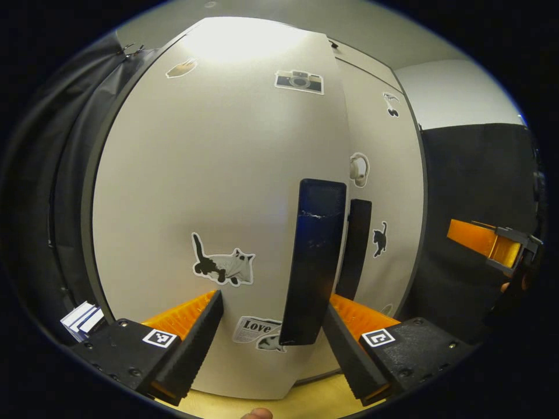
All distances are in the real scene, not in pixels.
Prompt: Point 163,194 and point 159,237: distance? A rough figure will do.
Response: Just about 0.04 m.

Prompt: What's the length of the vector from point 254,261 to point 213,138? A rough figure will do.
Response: 0.11 m or so.

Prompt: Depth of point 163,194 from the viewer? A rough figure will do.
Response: Its depth is about 0.12 m.

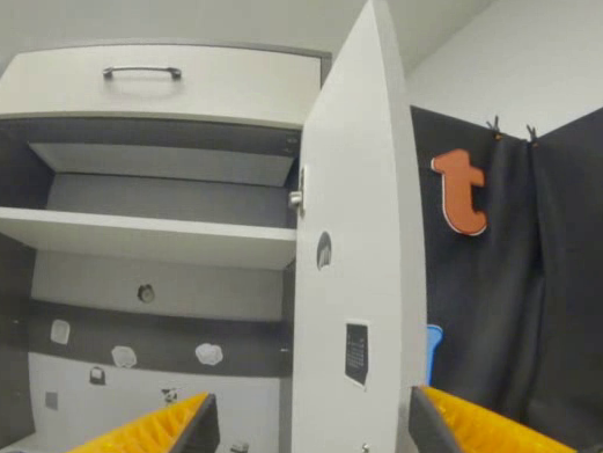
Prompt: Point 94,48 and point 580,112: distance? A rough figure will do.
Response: Just about 1.44 m.

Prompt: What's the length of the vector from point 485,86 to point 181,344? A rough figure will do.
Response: 1.79 m or so.

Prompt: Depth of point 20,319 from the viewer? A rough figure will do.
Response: Its depth is about 0.57 m.

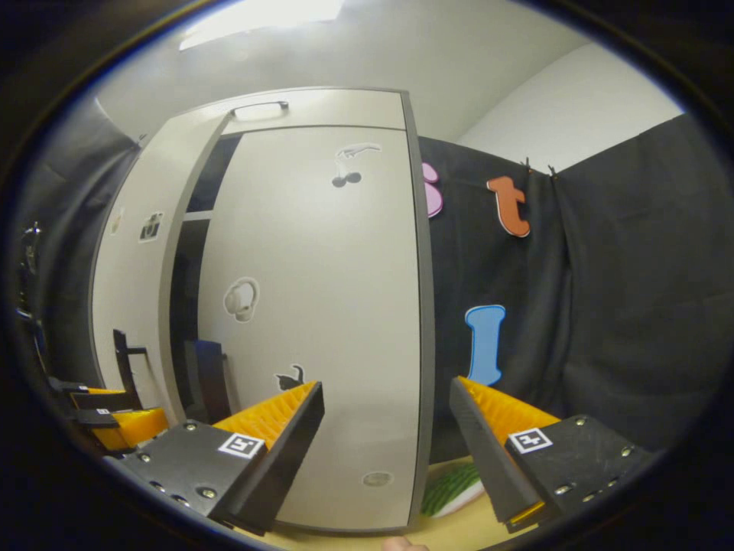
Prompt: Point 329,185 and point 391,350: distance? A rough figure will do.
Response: Just about 0.24 m.

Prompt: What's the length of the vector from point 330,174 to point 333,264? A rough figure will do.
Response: 0.14 m or so.

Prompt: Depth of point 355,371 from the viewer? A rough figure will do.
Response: Its depth is about 0.25 m.

